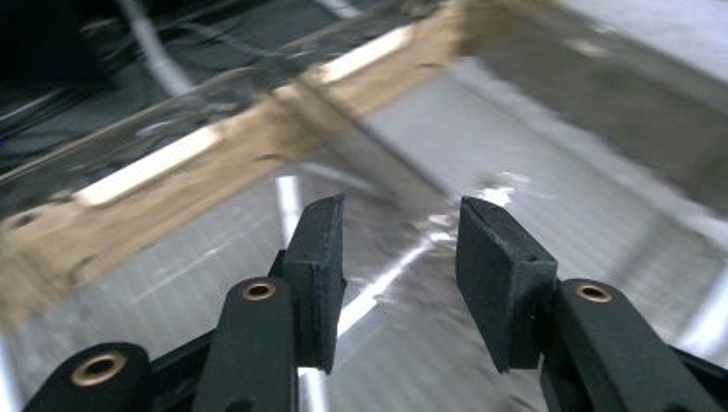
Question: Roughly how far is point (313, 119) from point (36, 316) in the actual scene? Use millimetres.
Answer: About 159 millimeters apart.

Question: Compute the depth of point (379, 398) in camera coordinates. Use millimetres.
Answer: The depth is 197 millimeters.

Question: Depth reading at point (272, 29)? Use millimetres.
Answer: Roughly 1567 millimeters.

